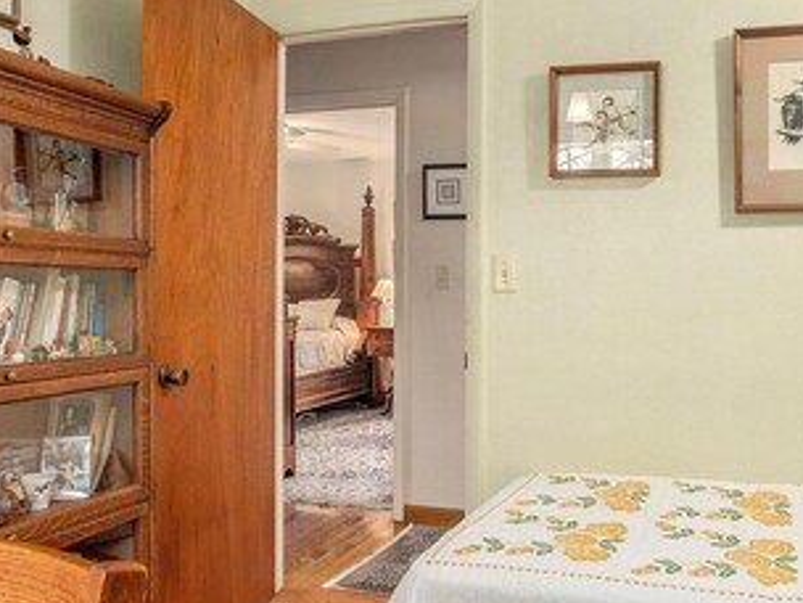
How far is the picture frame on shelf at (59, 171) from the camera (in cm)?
196.2
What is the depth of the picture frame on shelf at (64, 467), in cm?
200.4
